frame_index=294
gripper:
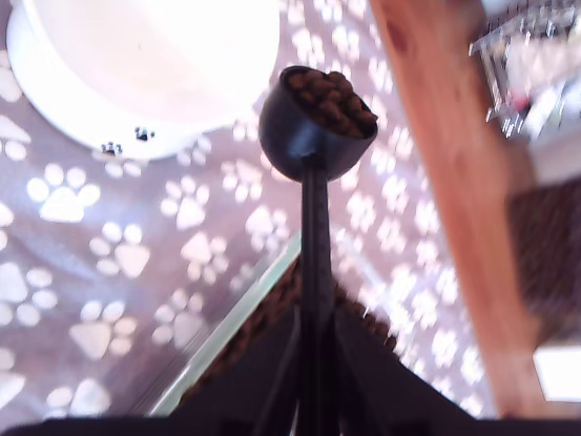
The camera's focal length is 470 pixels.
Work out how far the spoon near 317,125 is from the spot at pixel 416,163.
312 millimetres
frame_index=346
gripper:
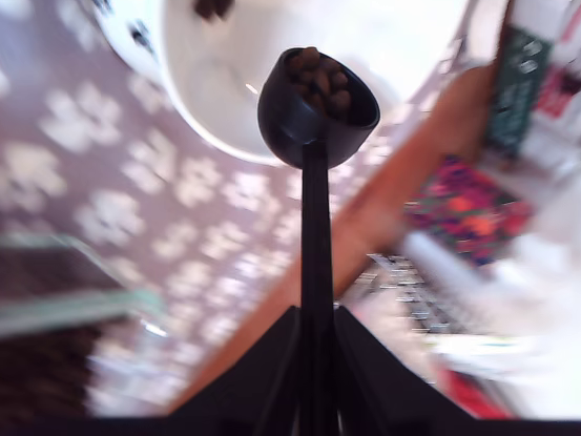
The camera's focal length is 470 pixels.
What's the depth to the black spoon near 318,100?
183 millimetres
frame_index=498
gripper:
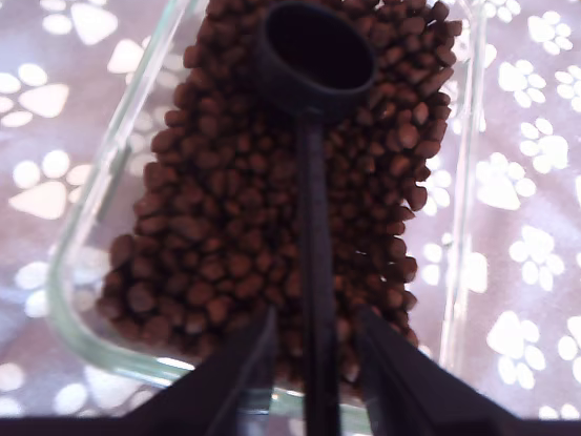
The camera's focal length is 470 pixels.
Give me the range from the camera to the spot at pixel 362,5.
201 millimetres
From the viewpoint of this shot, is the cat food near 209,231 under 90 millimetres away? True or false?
False
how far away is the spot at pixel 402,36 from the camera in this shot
201 millimetres
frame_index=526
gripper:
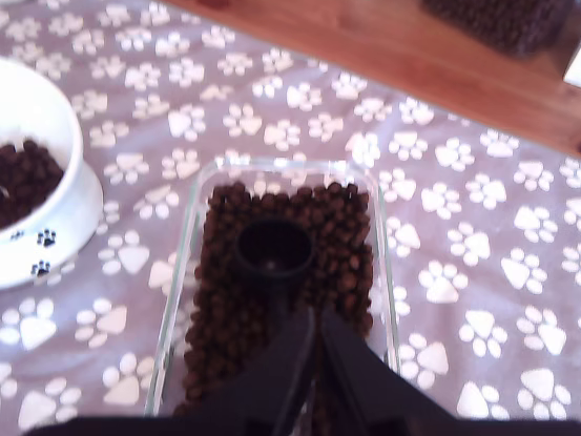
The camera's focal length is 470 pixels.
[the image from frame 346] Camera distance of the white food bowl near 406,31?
213 millimetres
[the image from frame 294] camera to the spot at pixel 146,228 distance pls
282 millimetres
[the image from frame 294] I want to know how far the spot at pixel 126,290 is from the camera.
268 millimetres
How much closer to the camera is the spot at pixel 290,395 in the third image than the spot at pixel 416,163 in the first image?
325 millimetres
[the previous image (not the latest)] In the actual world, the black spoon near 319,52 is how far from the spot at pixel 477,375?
151 millimetres
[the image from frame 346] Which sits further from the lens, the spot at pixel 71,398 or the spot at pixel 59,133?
The spot at pixel 71,398
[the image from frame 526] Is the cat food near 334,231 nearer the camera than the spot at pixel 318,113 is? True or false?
True
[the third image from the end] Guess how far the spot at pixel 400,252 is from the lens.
649 millimetres
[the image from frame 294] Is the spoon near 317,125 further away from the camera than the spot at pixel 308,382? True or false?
True
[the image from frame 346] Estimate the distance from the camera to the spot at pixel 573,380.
552 millimetres
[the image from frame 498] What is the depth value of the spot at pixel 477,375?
204 millimetres
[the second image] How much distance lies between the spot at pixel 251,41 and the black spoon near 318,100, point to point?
45 millimetres
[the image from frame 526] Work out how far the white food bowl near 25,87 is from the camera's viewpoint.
325 millimetres
